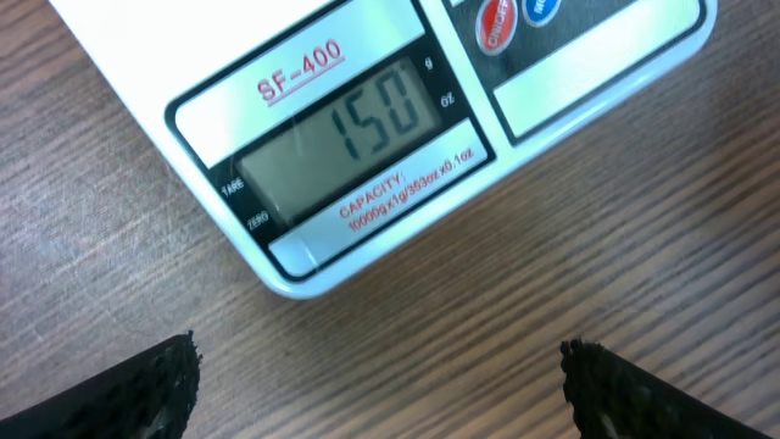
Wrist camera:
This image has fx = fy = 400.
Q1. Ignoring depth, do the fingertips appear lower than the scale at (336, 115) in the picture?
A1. Yes.

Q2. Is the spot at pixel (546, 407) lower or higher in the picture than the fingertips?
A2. In the picture, the spot at pixel (546, 407) appears lower than the fingertips.

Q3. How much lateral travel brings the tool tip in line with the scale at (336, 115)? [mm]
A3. Looks like 13 mm to the left.

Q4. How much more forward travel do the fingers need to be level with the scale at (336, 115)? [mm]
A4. About 33 mm, forward only.

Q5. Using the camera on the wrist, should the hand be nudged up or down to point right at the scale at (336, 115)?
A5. Go up.

